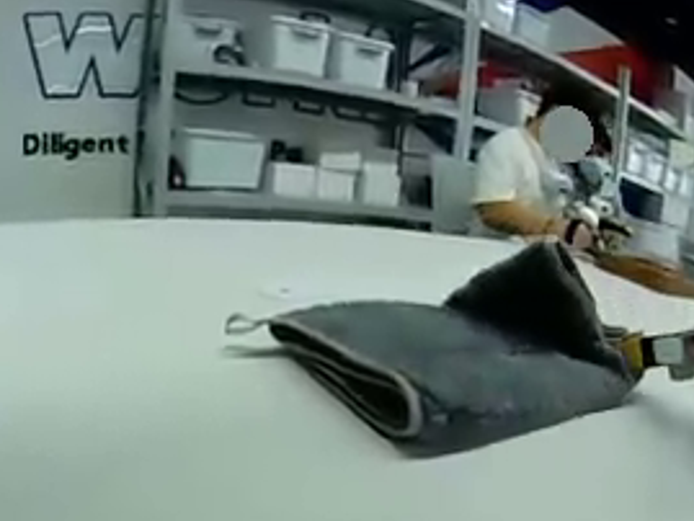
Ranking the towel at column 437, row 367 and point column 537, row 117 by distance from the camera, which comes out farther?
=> Point column 537, row 117 is the farther one.
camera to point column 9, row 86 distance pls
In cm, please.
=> Approximately 217.6 cm.
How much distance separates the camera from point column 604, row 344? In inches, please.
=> That's 17.9 in.
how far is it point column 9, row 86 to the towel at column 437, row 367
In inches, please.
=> Around 103.4 in, point to point.
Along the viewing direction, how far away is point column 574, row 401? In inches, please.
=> I'd estimate 14.7 in.
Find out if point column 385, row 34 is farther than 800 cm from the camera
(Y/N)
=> N
